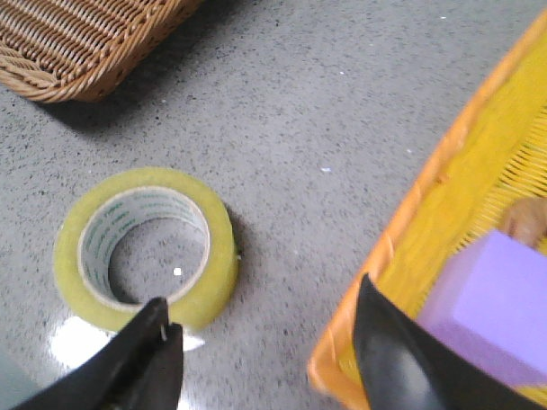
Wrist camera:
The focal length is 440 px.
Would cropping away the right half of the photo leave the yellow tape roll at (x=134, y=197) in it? yes
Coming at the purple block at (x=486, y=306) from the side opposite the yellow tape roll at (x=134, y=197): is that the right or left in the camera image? right
